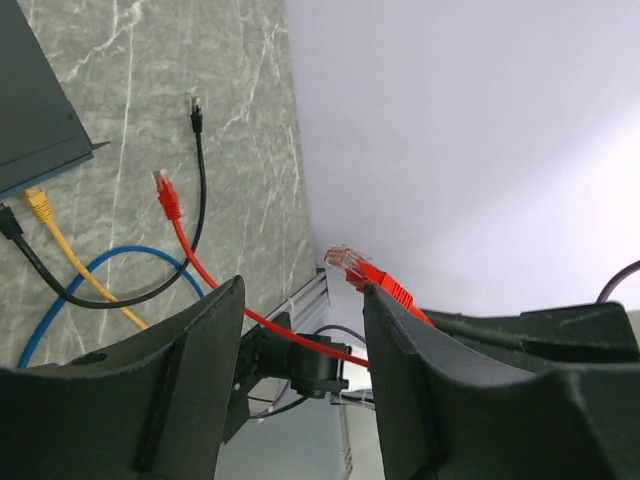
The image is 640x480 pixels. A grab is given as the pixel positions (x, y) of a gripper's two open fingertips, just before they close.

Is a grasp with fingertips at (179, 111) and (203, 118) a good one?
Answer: Yes

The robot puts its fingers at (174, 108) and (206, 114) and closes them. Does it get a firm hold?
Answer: Yes

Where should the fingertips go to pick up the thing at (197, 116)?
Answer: [[178, 113], [204, 121]]

